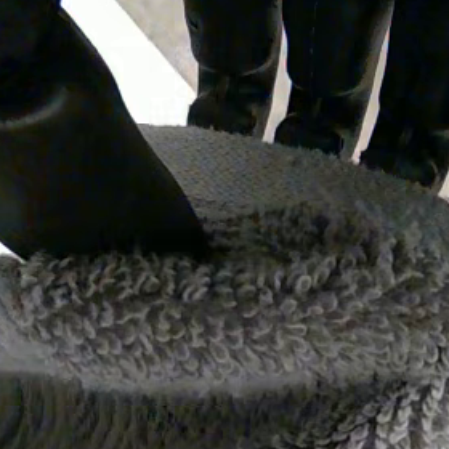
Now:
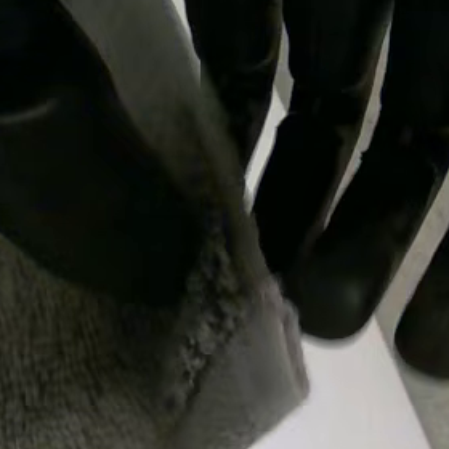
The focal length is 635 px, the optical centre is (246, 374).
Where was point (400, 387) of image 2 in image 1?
out of view
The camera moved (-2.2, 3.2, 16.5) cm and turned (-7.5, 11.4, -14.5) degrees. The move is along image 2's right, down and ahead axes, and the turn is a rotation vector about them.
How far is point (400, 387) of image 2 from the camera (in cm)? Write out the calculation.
Match in image 1: out of view, so can't triangulate
Depth ≈ 55.6 cm
